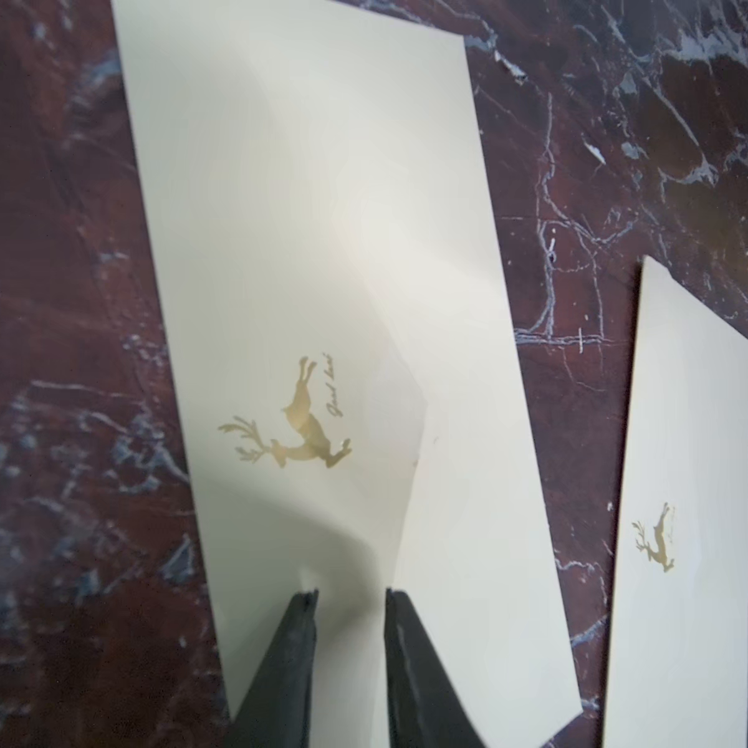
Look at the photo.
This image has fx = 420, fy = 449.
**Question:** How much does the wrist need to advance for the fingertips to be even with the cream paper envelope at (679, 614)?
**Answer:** 0.050 m

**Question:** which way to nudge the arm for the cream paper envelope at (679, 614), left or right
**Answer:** Right

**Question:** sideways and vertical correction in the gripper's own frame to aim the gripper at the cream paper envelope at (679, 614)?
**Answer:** Right 0.138 m, down 0.074 m

